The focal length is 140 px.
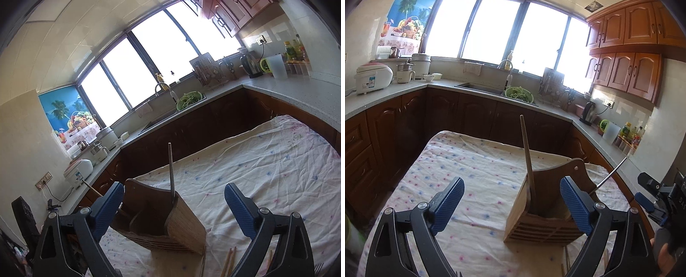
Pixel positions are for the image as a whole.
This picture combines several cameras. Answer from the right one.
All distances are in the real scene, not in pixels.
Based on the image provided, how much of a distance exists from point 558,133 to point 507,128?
0.48 metres

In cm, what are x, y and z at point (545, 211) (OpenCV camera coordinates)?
(5.7, 13.5, 22.3)

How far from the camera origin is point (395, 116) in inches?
27.06

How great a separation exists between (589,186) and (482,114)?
1.09m

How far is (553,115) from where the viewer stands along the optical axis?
118.3 centimetres

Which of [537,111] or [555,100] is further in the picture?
[555,100]

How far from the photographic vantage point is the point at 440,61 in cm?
138.4

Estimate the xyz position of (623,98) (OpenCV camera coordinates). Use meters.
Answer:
(1.198, -0.446, 1.117)

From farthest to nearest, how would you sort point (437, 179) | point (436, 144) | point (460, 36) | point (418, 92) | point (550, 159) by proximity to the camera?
point (460, 36) > point (418, 92) > point (550, 159) > point (436, 144) > point (437, 179)

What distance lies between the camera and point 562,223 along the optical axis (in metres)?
0.16

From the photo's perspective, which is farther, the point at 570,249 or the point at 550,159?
the point at 550,159

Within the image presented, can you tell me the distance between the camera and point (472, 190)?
301mm

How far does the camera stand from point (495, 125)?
121.6cm

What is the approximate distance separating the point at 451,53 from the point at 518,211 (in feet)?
6.77

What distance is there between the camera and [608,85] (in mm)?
1050

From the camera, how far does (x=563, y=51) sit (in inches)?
60.41

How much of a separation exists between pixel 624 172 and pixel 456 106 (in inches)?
52.22
